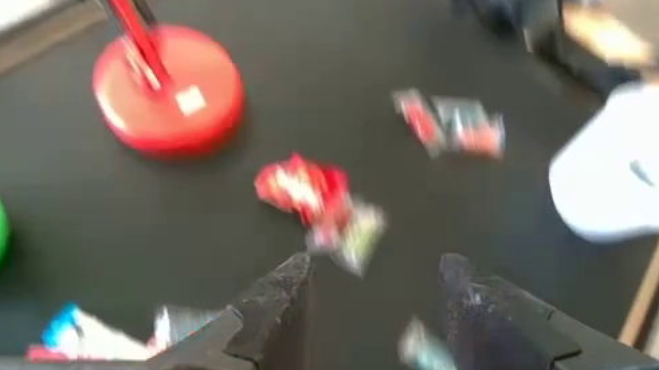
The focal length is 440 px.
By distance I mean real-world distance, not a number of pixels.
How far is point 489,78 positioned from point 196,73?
1.254ft

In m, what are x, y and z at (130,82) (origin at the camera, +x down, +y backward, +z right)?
(-0.106, -0.458, -0.205)

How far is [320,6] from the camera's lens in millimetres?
594

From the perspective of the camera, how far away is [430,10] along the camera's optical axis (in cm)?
63.0

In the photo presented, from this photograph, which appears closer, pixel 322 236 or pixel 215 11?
pixel 322 236

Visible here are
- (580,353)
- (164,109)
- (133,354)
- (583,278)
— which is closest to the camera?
(580,353)

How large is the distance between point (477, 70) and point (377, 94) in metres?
0.16

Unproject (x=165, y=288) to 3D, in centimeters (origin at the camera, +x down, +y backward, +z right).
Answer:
(9.7, -40.3, -15.2)

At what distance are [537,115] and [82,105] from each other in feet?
1.82

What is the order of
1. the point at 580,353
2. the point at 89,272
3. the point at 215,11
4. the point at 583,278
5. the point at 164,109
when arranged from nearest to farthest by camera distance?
the point at 580,353 < the point at 89,272 < the point at 164,109 < the point at 583,278 < the point at 215,11

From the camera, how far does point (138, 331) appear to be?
38.3 centimetres

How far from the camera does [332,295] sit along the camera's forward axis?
0.43m

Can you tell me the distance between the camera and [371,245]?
456mm

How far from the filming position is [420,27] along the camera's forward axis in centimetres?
61.2

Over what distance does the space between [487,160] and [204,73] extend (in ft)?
1.15

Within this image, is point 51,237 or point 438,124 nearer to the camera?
point 51,237

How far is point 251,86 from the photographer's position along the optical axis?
20.41 inches

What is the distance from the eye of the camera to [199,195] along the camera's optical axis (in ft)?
1.47

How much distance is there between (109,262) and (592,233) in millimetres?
540

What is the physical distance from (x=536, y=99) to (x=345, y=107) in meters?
0.28

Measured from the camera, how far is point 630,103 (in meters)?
0.46

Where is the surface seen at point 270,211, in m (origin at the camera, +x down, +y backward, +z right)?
(0.028, -0.455, -0.061)

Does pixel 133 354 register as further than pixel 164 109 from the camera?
No
